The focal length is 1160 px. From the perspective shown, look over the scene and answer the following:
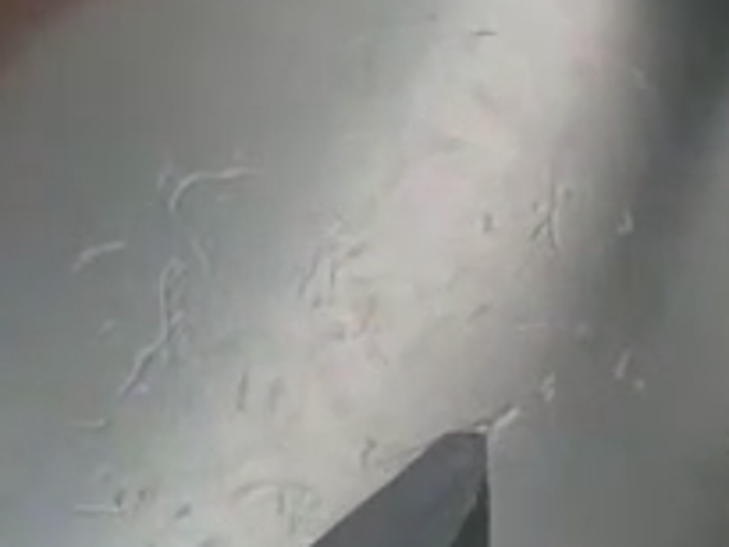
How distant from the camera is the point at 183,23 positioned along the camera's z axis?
0.401m

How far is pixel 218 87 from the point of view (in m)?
0.385

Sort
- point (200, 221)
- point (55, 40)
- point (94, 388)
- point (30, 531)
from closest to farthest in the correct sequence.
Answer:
point (30, 531) < point (94, 388) < point (200, 221) < point (55, 40)

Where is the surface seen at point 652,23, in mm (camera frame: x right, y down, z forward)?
(113, -98, 441)

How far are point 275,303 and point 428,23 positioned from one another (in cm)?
14.1

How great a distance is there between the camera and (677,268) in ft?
1.192

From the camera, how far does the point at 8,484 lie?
289 millimetres

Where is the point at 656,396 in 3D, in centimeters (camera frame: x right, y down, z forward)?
(8.6, 3.6, 33.1)

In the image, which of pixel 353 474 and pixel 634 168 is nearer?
pixel 353 474

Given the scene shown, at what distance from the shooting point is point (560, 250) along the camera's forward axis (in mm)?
361

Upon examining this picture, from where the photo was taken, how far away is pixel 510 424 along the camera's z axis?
318 mm

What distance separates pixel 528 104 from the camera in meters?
0.400

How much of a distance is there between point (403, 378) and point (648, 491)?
0.246ft

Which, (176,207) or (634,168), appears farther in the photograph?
(634,168)

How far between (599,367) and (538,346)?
19 millimetres

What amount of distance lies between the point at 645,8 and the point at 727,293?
0.458 feet

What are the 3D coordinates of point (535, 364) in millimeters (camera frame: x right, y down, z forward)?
(50, 26, 332)

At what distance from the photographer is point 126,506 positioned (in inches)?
11.40

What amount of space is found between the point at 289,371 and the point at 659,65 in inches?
7.82

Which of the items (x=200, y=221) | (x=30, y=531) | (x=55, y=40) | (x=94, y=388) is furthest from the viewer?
(x=55, y=40)

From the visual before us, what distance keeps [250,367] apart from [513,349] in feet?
0.248

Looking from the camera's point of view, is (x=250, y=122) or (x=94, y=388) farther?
(x=250, y=122)

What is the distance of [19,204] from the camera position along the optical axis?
34.3cm
